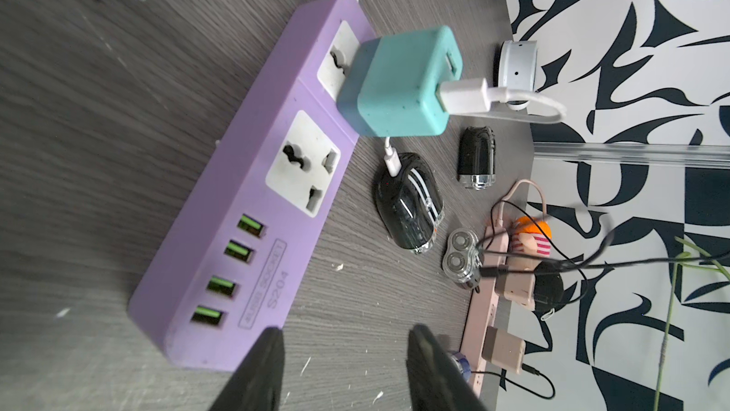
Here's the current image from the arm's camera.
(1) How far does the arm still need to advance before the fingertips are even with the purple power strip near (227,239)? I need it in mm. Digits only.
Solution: 22
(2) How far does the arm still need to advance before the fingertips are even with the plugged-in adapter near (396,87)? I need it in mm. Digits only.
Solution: 63
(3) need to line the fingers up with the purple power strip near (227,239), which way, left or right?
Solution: left
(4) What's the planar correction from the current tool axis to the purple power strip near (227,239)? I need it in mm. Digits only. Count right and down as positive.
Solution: [-39, -21]
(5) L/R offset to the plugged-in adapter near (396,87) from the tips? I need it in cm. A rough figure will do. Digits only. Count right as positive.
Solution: 2
